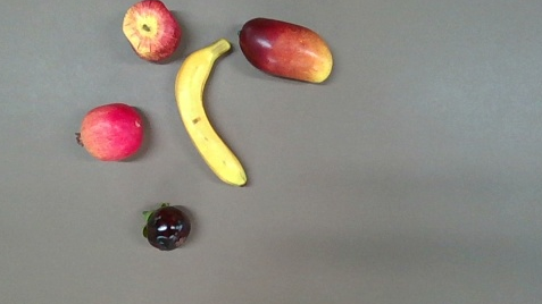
Input: When a scanner sweeps this picture from top to bottom, does it reach the dark round fruit located at (167, 226) earlier than the apple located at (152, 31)?
Output: no
Input: Does the apple fall inside the left half of the frame?
Output: yes
Input: Does the left half of the photo contain more or less of the apple than the right half?
Output: more
Input: In the picture, if the banana slid a little to the right, would the sideways gap between the banana and the pinkish-red round fruit located at (111, 131) widen?
Output: yes
Input: If the picture were mirrored top-to-bottom, would the banana then sit nearer the bottom edge than the dark round fruit located at (167, 226)?
Output: yes
Input: Turned a quarter turn counterclockwise, would the banana sit above the pinkish-red round fruit located at (111, 131) in the picture?
Output: yes
